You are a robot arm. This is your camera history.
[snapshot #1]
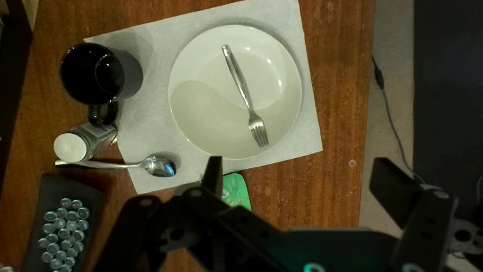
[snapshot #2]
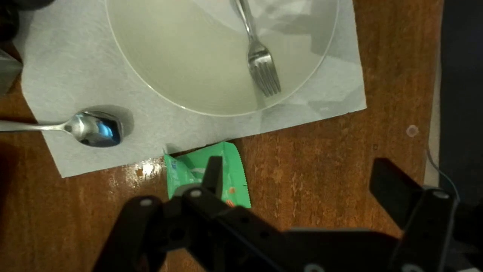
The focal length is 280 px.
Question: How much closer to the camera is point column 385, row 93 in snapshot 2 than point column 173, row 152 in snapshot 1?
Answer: 6.8 inches.

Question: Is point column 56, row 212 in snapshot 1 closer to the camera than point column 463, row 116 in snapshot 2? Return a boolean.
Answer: True

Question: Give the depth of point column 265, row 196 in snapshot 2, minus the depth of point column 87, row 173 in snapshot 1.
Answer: -6.4 inches.

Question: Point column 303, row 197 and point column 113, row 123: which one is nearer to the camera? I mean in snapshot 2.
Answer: Point column 113, row 123.

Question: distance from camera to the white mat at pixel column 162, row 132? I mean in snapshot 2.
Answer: 11.9 inches.

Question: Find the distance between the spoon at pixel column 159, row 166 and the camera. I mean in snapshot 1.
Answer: 18.7 inches.

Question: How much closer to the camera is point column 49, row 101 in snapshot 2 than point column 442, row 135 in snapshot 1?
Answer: 42.2 inches.

